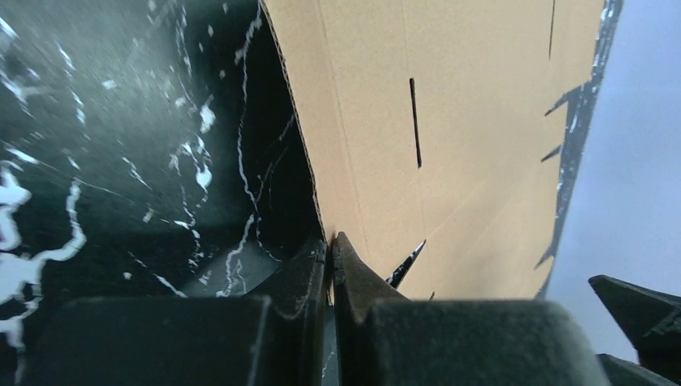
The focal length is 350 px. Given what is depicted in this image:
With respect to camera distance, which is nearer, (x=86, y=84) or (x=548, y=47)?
(x=86, y=84)

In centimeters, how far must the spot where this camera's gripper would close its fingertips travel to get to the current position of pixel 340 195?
4.2

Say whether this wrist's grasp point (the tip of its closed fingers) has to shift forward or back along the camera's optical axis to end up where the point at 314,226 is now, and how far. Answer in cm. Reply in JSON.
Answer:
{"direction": "forward", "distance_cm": 3.0}

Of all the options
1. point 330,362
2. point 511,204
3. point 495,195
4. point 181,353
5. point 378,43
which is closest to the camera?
point 181,353

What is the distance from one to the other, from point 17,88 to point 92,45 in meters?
0.022

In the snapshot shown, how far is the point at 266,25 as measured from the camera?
0.137 metres

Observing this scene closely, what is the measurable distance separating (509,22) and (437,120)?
0.126 metres

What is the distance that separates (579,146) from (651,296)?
366mm

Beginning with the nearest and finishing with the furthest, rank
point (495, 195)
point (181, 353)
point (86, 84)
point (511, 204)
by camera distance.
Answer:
point (181, 353) → point (86, 84) → point (495, 195) → point (511, 204)

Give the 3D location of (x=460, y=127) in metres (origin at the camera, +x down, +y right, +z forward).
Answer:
(-0.052, 0.096, 0.263)

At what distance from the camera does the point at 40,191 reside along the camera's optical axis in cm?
9.9

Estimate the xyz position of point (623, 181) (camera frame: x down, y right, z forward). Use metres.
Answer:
(-0.025, 0.488, 0.578)

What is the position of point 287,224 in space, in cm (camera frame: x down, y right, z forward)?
(1.4, -2.2, 16.6)

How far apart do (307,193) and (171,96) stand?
0.247 feet

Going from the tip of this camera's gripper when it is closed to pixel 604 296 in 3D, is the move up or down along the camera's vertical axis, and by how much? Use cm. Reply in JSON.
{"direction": "down", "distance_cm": 6.8}

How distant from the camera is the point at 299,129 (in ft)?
0.522

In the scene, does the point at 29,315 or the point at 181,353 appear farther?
the point at 29,315

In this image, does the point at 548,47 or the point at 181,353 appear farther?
the point at 548,47

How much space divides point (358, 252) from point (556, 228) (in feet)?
1.662

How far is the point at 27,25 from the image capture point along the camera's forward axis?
90 millimetres

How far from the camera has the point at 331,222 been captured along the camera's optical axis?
0.185 m

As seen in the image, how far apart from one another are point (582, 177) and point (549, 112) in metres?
0.280

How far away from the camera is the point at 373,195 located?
206 mm

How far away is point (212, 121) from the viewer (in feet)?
0.427

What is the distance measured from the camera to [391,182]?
0.706 feet

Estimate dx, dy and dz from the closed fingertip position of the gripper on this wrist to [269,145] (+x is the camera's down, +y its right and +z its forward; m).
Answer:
(-0.039, -0.026, 0.001)

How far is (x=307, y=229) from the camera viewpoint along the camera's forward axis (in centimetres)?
17.7
